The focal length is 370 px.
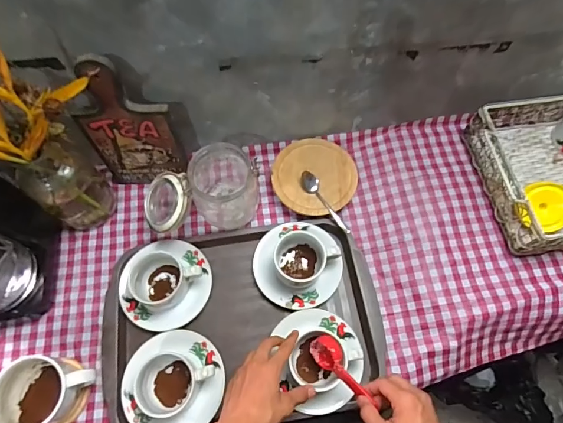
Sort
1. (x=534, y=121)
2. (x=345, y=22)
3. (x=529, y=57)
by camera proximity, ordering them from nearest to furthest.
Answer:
(x=345, y=22) → (x=529, y=57) → (x=534, y=121)

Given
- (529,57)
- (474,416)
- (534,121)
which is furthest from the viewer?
(474,416)

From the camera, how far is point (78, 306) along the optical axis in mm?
614

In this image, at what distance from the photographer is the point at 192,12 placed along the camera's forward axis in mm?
446

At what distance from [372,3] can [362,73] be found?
0.116m

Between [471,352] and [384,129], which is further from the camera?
[384,129]

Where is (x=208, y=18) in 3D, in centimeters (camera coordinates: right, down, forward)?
(-8.9, -23.7, 45.6)

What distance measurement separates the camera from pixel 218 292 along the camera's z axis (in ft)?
2.019

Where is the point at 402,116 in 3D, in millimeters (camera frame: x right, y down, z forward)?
(224, -176, 691)

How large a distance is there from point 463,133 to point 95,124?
0.634 m

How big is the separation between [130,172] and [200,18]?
31.9cm

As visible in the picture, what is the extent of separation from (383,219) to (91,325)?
0.523m

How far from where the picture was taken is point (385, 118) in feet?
2.276

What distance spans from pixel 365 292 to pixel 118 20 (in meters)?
0.515

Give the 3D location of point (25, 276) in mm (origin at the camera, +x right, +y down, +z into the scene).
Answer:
(-397, 101, 575)

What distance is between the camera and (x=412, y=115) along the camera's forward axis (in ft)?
2.256

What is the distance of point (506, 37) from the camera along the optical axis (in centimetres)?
54.2

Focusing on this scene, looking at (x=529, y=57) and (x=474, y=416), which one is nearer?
(x=529, y=57)

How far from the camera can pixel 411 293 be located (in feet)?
1.999

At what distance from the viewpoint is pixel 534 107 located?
672 mm

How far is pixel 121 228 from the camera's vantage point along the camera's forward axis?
0.669 metres

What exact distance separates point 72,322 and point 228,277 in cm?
26.1

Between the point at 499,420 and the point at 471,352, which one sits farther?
the point at 499,420
